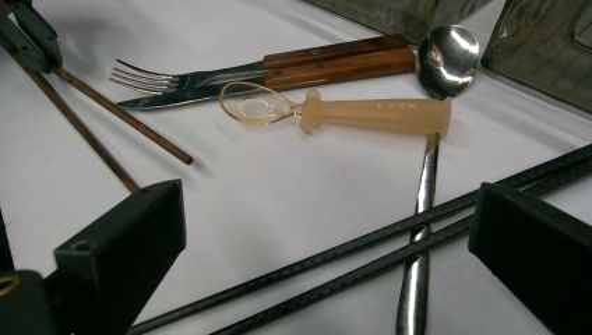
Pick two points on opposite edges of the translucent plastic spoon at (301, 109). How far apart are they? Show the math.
Physical size ≈ 13.7 cm
Endpoints: (220, 103), (448, 122)
Size in the image = √((448 − 220)² + (122 − 103)²) = 229 px
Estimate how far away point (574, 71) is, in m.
0.151
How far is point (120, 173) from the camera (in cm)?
17.6
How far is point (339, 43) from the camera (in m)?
0.208
